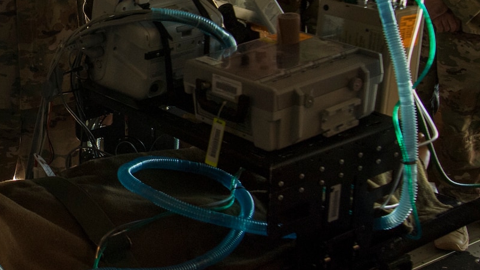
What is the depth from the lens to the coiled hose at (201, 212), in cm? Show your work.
Edge pixels: (118, 178), (266, 225)
Actual size across the line of sight: about 37.1 cm
Size in pixels = sqrt((266 - 118)^2 + (225 - 178)^2) = 155 px
Focal length: about 850 px
Depth = focal length * actual size / size in pixels = 850 * 37.1 / 155 = 203.5 cm
